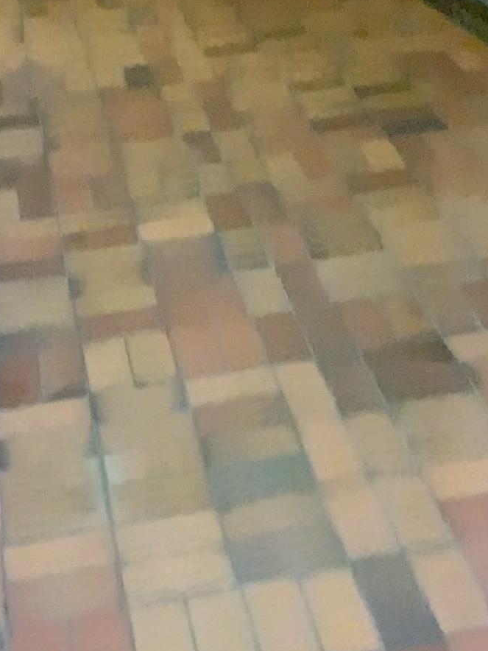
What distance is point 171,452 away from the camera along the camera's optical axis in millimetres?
2343

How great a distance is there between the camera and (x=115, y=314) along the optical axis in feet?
8.99

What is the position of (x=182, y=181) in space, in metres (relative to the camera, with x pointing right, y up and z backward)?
(-0.17, 0.40, -3.26)

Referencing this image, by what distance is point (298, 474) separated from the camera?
2.28 metres

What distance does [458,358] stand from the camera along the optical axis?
8.40ft

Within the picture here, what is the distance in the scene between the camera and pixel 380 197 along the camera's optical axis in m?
3.15

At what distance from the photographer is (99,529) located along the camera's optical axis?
85.6 inches

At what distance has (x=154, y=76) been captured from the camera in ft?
12.7

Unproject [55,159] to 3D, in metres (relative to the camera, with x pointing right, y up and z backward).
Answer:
(-0.55, 0.48, -3.39)

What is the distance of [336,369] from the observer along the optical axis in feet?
8.35

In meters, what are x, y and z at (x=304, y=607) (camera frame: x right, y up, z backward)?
(0.10, -0.48, -2.00)

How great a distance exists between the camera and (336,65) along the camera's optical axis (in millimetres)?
3877
